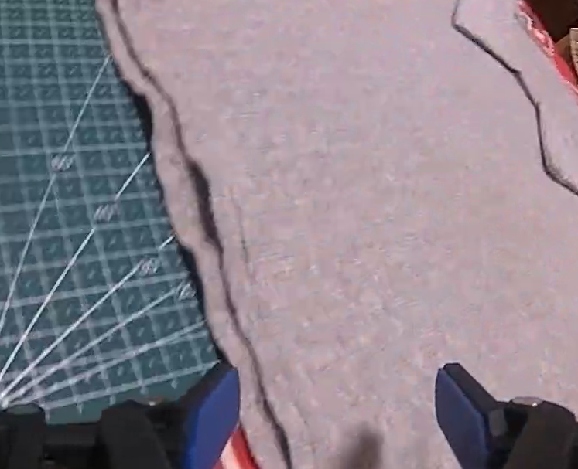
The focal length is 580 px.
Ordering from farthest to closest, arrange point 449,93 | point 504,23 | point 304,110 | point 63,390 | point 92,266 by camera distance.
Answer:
1. point 504,23
2. point 449,93
3. point 304,110
4. point 92,266
5. point 63,390

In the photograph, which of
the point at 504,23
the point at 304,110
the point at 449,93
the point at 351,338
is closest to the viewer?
the point at 351,338

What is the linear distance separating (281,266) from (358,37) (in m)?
0.158

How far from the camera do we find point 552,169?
1.125 feet

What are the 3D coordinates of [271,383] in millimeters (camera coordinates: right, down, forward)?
(-6, 48, 182)

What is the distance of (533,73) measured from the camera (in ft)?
1.353

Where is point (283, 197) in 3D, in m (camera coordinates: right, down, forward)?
(-0.002, -0.014, 0.222)

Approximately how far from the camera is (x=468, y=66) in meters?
0.354

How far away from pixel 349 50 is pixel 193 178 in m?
0.134

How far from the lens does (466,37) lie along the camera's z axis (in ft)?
1.220

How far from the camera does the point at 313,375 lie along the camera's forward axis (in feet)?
0.632

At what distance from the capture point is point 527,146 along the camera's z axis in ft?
1.130

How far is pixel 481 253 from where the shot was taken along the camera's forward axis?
0.885ft

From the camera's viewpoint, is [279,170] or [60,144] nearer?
[60,144]

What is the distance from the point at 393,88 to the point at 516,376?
0.524 feet

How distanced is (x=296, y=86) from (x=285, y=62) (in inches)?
0.55

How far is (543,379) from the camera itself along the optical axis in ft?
0.826

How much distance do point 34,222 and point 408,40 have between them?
0.814 ft

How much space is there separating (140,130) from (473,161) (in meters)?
0.184

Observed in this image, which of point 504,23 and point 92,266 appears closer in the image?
point 92,266

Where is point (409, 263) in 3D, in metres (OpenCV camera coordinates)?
(0.051, 0.012, 0.241)

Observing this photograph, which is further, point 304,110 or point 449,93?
point 449,93

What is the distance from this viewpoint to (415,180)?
0.884ft
